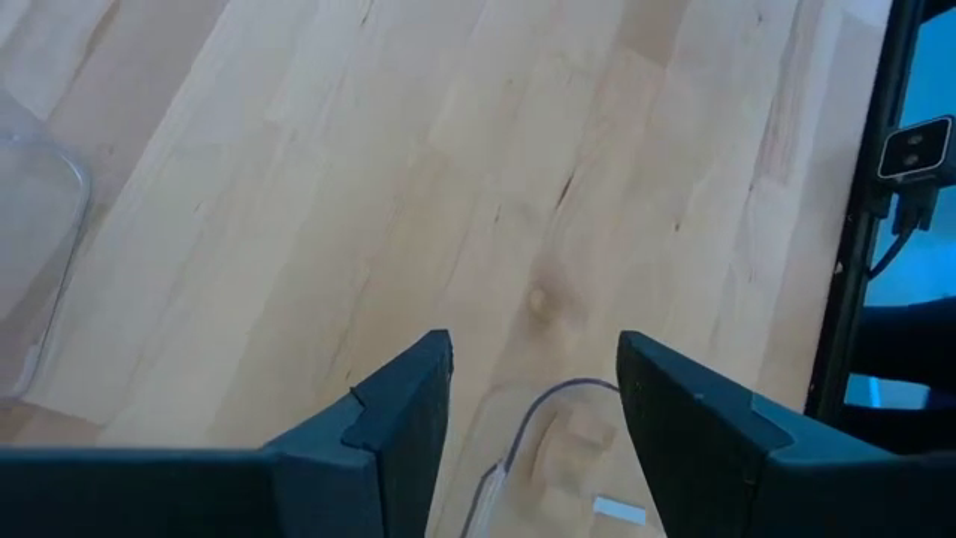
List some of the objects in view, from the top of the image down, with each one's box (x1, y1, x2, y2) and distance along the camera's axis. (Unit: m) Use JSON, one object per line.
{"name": "black camera device", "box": [877, 115, 956, 190], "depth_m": 0.367}
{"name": "clear plastic container", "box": [0, 129, 90, 402], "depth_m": 0.248}
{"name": "clear plastic container", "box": [436, 380, 665, 538], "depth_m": 0.305}

